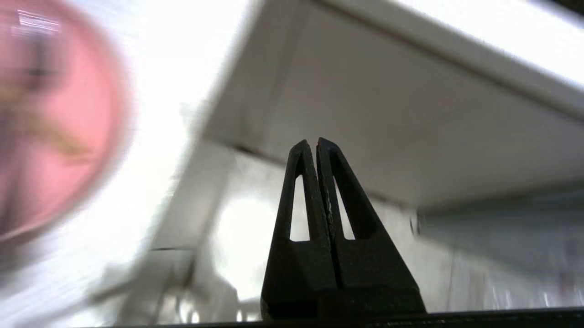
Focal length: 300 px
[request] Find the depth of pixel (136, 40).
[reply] ~24.1 centimeters
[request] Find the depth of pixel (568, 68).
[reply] ~36.1 centimeters
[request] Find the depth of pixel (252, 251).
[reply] ~106.0 centimeters
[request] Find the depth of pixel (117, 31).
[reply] ~23.9 centimeters
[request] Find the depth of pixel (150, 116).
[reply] ~22.8 centimeters
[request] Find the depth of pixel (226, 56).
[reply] ~25.5 centimeters
